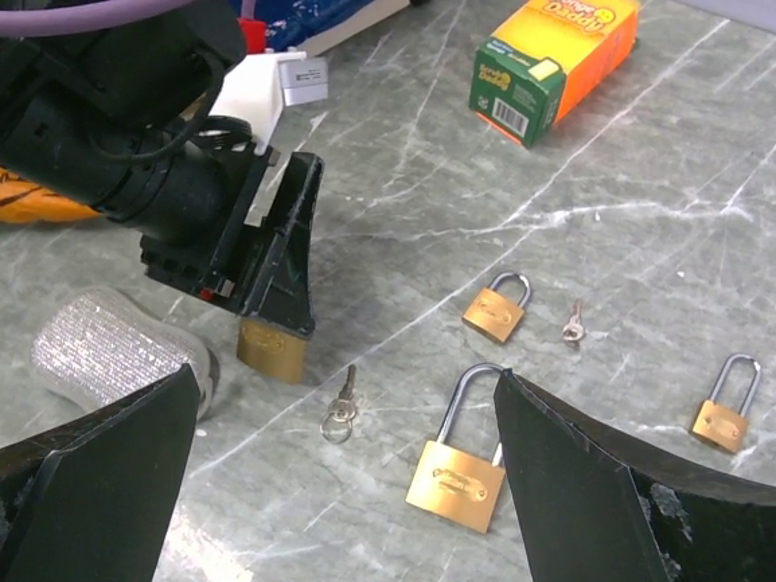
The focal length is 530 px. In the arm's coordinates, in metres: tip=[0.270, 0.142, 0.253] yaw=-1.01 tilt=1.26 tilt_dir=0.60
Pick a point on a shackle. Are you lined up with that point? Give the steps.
Shackle: pixel (482, 368)
Where the gripper would land if lowered straight down: (392, 474)
Error right in the image ≈ 0.067 m
Error up in the image ≈ 0.074 m
Image right, in the arm's axes = (cos(yaw), sin(yaw)) = (cos(-1.01), sin(-1.01)) = (0.532, -0.847)
Image up, in the arm's axes = (-sin(yaw), cos(yaw)) = (0.847, 0.532)
Move = error right × image right + error up × image up = 0.067 × (0.532, -0.847) + 0.074 × (0.847, 0.532) = (0.098, -0.017) m
Goal = tip + move = (0.270, 0.142) + (0.098, -0.017) = (0.368, 0.125) m
Distance to move = √(0.098² + (-0.017)²) = 0.099 m
Lined up (within 0.02 m)? 0.099 ≥ 0.02, so no
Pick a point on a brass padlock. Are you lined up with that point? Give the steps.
Brass padlock: pixel (455, 484)
Where the gripper would land if lowered straight down: (392, 474)
Error right in the image ≈ 0.042 m
Error up in the image ≈ -0.009 m
Image right, in the arm's axes = (cos(yaw), sin(yaw)) = (cos(-1.01), sin(-1.01)) = (0.532, -0.847)
Image up, in the arm's axes = (-sin(yaw), cos(yaw)) = (0.847, 0.532)
Move = error right × image right + error up × image up = 0.042 × (0.532, -0.847) + (-0.009) × (0.847, 0.532) = (0.015, -0.040) m
Goal = tip + move = (0.270, 0.142) + (0.015, -0.040) = (0.285, 0.102) m
Distance to move = √(0.015² + (-0.040)²) = 0.043 m
Lined up (within 0.02 m)? 0.043 ≥ 0.02, so no
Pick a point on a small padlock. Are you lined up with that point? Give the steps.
Small padlock: pixel (491, 315)
Where the gripper would land if lowered straight down: (392, 474)
Error right in the image ≈ 0.076 m
Error up in the image ≈ 0.114 m
Image right, in the arm's axes = (cos(yaw), sin(yaw)) = (cos(-1.01), sin(-1.01)) = (0.532, -0.847)
Image up, in the arm's axes = (-sin(yaw), cos(yaw)) = (0.847, 0.532)
Move = error right × image right + error up × image up = 0.076 × (0.532, -0.847) + 0.114 × (0.847, 0.532) = (0.137, -0.004) m
Goal = tip + move = (0.270, 0.142) + (0.137, -0.004) = (0.407, 0.138) m
Distance to move = √(0.137² + (-0.004)²) = 0.137 m
Lined up (within 0.02 m)? 0.137 ≥ 0.02, so no
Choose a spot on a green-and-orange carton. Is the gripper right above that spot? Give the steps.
Green-and-orange carton: pixel (554, 50)
Where the gripper would land if lowered straight down: (392, 474)
Error right in the image ≈ 0.135 m
Error up in the image ≈ 0.311 m
Image right, in the arm's axes = (cos(yaw), sin(yaw)) = (cos(-1.01), sin(-1.01)) = (0.532, -0.847)
Image up, in the arm's axes = (-sin(yaw), cos(yaw)) = (0.847, 0.532)
Move = error right × image right + error up × image up = 0.135 × (0.532, -0.847) + 0.311 × (0.847, 0.532) = (0.335, 0.051) m
Goal = tip + move = (0.270, 0.142) + (0.335, 0.051) = (0.605, 0.193) m
Distance to move = √(0.335² + 0.051²) = 0.339 m
Lined up (within 0.02 m)? 0.339 ≥ 0.02, so no
